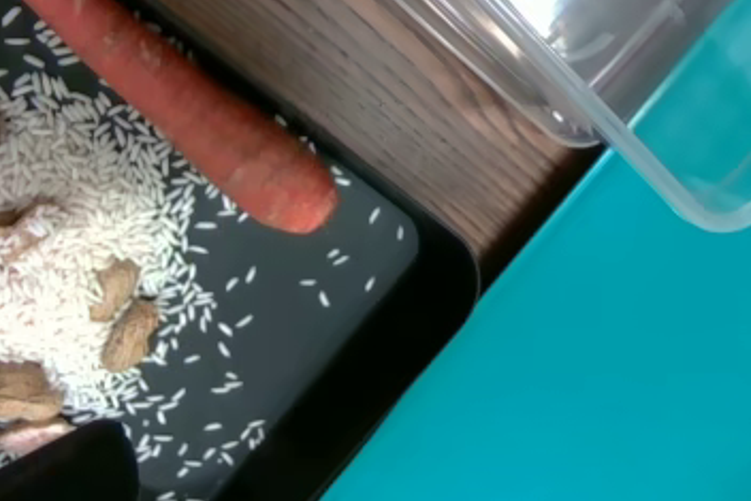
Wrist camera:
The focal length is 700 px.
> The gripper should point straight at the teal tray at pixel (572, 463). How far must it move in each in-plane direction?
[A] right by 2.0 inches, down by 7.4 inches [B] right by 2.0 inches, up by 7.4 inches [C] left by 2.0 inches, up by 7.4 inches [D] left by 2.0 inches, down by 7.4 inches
A
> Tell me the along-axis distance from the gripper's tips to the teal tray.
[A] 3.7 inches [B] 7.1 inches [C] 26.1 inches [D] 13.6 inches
B
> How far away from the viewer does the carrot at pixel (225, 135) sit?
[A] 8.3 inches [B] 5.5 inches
A
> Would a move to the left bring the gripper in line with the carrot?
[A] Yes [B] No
A
